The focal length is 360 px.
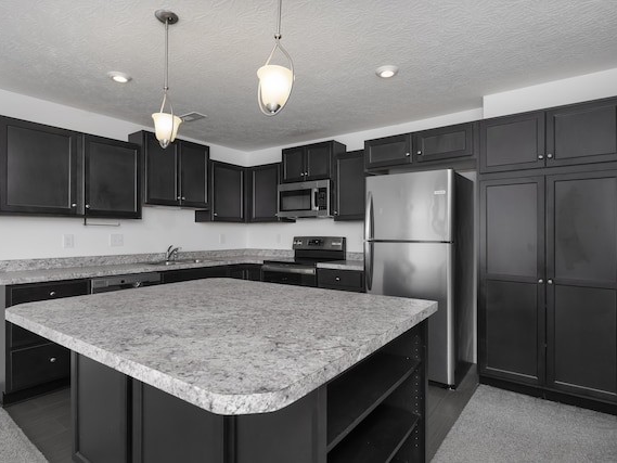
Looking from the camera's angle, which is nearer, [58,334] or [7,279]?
[58,334]

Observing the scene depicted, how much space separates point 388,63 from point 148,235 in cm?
306

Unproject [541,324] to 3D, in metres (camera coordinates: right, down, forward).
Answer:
(1.72, 0.69, 2.67)

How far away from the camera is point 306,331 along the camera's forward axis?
1.17 m

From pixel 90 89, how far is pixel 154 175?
1.01 metres

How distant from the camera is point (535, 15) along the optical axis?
6.49 ft

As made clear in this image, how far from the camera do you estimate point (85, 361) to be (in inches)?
61.8

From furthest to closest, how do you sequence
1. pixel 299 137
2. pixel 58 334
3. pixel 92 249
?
pixel 299 137 > pixel 92 249 > pixel 58 334

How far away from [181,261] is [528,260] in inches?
133

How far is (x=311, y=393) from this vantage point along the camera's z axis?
928mm

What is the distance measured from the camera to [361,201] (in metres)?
3.88

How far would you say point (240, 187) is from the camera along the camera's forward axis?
189 inches

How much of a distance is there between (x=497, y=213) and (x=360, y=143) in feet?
6.19

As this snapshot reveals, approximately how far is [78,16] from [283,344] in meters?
2.12

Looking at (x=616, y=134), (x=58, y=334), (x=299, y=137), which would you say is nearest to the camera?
(x=58, y=334)

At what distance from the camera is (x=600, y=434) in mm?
2223

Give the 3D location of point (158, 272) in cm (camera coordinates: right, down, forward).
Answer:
(-143, 39, 341)

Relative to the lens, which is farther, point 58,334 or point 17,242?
point 17,242

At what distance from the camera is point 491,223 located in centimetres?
291

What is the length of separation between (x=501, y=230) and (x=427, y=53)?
4.82 feet

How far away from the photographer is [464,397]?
2.76m

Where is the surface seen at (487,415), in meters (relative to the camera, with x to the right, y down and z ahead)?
(1.23, 1.26, 2.47)
